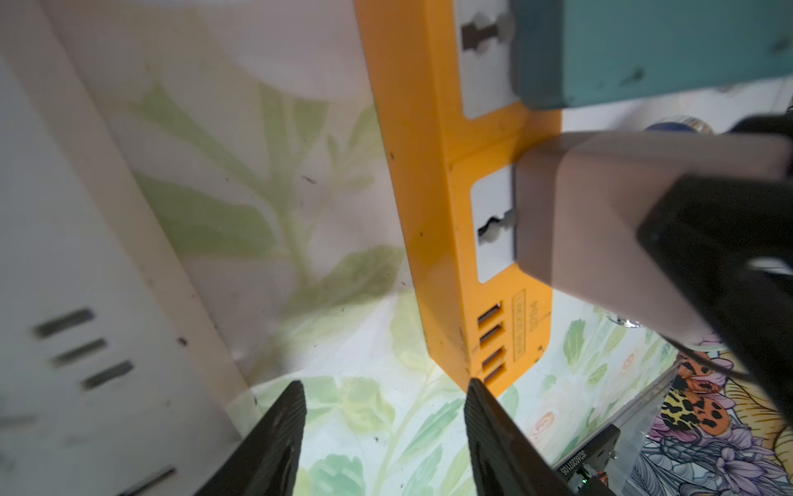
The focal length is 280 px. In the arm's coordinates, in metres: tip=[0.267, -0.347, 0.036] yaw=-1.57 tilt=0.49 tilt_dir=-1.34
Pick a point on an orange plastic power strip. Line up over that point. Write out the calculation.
Orange plastic power strip: at (485, 323)
Where the gripper would land: (359, 346)
Offset right in the image ≈ 0.040 m
Offset up in the image ≈ 0.016 m
Image right, in the arm's axes = (cos(yaw), sin(yaw)) = (cos(-1.57), sin(-1.57)) = (0.001, -1.000)
Image up, in the arm's axes = (-sin(yaw), cos(yaw)) = (1.000, 0.001)
Move = offset right * image right + offset up * image up = 0.040 * (0.001, -1.000) + 0.016 * (1.000, 0.001) = (0.016, -0.040) m
Target = tip + move = (0.267, -0.347) + (0.016, -0.040) = (0.283, -0.387) m
Distance to move = sqrt(0.016^2 + (-0.040)^2) = 0.043 m
Lined up before moving (within 0.02 m)? 0.043 >= 0.02, so no
